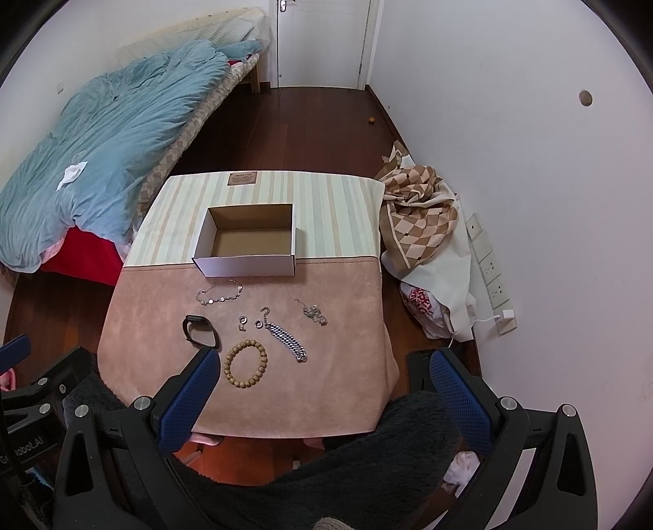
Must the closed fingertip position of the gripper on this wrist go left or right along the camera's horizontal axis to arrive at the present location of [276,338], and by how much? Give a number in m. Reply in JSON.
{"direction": "left", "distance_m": 0.081}

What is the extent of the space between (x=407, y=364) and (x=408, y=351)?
0.052 meters

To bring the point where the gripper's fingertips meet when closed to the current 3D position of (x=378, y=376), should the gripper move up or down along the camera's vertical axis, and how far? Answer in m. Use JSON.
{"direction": "down", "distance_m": 0.128}

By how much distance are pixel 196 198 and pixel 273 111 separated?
1545 mm

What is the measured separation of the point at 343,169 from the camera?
131.1cm

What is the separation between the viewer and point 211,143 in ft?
4.578

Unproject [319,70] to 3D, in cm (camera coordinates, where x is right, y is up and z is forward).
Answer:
(-5.1, 197.5, 180.7)

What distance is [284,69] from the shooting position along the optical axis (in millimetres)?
1761

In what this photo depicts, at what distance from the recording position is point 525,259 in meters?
0.555

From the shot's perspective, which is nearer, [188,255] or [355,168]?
[188,255]

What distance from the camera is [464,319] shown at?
0.716 metres

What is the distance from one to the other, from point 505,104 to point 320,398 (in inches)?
37.64

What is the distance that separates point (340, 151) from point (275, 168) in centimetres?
42.3

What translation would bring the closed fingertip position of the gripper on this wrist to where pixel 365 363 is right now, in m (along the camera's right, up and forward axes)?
(0.066, -0.106, 0.268)

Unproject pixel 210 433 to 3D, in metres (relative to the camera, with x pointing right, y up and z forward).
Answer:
(-0.185, -0.252, 0.319)

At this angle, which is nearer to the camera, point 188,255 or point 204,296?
point 204,296

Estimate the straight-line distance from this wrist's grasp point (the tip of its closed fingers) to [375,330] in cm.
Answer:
31.5

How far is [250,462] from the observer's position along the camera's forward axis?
62.9cm

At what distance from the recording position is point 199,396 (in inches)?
3.30

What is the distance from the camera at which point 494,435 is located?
5.5 cm

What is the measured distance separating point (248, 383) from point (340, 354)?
0.158 m

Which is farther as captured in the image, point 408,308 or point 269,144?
point 269,144

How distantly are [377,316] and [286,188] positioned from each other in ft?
1.199

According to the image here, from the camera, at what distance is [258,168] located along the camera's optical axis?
1267mm

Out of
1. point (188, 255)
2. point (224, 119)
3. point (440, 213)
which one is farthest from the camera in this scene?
point (224, 119)

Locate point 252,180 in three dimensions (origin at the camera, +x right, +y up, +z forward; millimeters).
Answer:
(-184, 245, 587)

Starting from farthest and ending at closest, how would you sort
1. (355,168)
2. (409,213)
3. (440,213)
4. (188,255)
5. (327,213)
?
(355,168)
(409,213)
(440,213)
(327,213)
(188,255)
